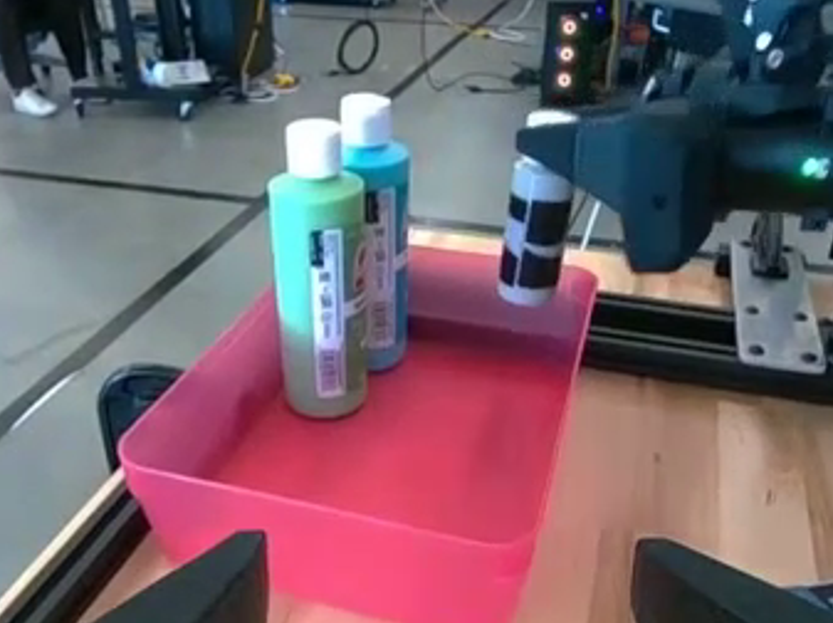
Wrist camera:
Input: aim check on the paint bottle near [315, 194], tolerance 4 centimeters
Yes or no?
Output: No
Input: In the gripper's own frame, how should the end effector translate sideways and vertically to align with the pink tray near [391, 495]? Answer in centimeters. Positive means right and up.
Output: (-0.5, -12.2)
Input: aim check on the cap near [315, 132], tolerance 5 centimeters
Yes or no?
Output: No
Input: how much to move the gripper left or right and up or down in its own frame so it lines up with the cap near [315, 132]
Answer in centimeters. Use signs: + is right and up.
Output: (-4.3, 5.8)
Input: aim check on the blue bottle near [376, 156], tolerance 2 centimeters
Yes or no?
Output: No
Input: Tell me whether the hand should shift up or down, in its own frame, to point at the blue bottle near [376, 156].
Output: up
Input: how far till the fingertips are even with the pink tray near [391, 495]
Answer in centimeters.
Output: 28.8
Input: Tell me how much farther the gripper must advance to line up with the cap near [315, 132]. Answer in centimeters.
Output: 32.1
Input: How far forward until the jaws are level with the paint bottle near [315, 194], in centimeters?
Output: 31.8
